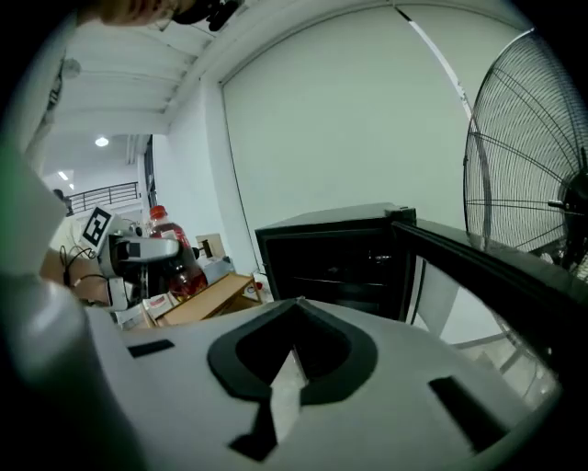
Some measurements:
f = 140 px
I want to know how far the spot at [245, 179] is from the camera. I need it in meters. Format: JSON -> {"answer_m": 1.123}
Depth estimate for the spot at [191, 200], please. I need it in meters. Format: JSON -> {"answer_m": 1.289}
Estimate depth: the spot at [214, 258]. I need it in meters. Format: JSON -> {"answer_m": 1.145}
